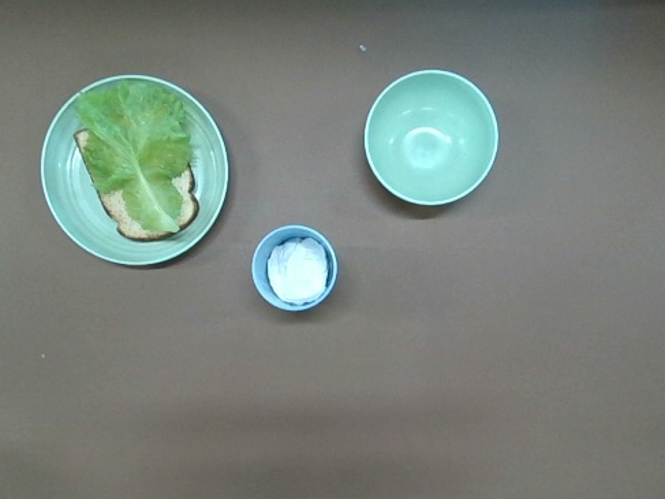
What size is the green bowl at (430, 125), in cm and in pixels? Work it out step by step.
True size ≈ 13.2 cm
Edges: (431, 70), (431, 204)
Size in pixels = 204 − 70 = 134 px
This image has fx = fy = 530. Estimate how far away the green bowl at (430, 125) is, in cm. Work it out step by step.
Distance from the camera = focal length × true size / size in pixels = 530 × 13.2 / 134 = 52.2 cm
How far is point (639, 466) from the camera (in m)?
0.611
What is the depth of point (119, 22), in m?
0.573
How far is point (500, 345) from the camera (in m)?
0.600
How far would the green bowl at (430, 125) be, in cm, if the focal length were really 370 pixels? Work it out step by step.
Distance from the camera = focal length × true size / size in pixels = 370 × 13.2 / 134 = 36.4 cm
